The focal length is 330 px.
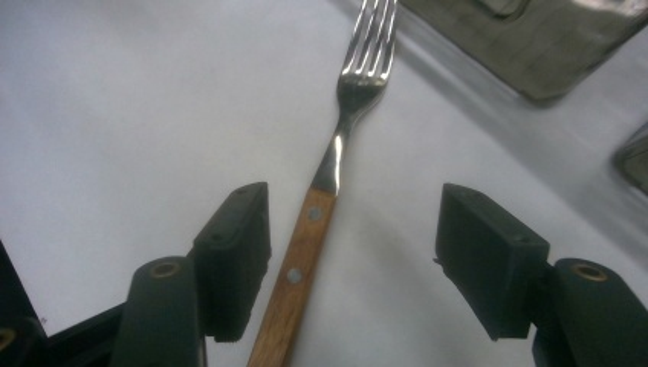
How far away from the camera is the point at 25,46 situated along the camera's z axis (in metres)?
0.20

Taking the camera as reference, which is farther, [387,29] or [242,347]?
[387,29]

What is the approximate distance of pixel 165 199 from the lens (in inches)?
6.60

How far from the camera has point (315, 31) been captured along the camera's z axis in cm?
17.9

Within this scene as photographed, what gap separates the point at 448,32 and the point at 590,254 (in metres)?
0.12

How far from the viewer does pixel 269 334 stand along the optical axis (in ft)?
0.44

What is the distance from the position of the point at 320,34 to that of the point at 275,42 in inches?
0.97

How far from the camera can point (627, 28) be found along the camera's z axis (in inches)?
3.98

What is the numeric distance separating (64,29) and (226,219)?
21.1 centimetres

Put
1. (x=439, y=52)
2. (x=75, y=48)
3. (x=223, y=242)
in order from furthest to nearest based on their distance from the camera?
(x=75, y=48) > (x=439, y=52) > (x=223, y=242)

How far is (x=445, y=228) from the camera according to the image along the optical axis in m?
0.10

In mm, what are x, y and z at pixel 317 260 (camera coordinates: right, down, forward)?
(-3, 34, 150)

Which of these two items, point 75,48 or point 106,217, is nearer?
point 106,217

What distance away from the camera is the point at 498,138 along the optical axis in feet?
0.50

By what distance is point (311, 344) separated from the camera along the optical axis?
142 millimetres

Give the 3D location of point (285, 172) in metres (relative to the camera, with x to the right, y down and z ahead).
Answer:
(-0.018, -0.006, 0.163)

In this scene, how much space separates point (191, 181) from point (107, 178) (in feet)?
0.16

